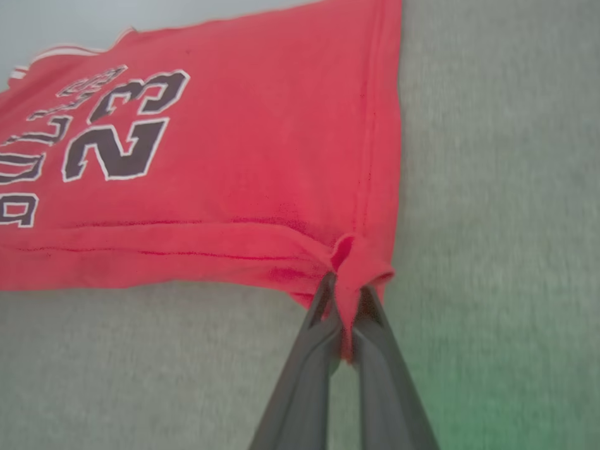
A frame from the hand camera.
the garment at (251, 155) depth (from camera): 17 cm
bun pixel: no bun in view
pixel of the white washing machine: no white washing machine visible
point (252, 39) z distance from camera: 21 cm
